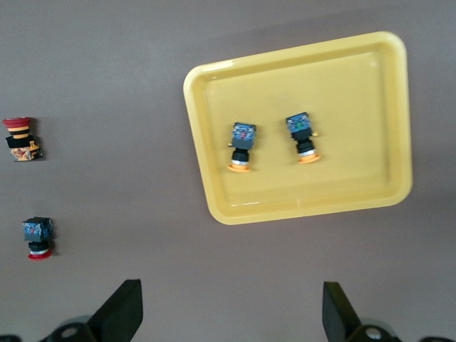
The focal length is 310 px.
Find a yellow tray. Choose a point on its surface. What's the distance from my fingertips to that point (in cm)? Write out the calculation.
Where the fingertips would meet: pixel (236, 289), depth ≈ 16.4 cm
Yellow tray: pixel (347, 80), depth ≈ 47.9 cm
Forward = object depth - fingertip depth = 47.9 - 16.4 = 31.5 cm
Right of the fingertips ≈ 15.2 cm
Down from the fingertips ≈ -21.0 cm
Total distance = √(forward² + right² + down²) = √(31.5² + 15.2² + (-21.0)²) = 40.8 cm
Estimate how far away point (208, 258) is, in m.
0.58
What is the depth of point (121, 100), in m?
0.52
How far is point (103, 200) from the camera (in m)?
0.57
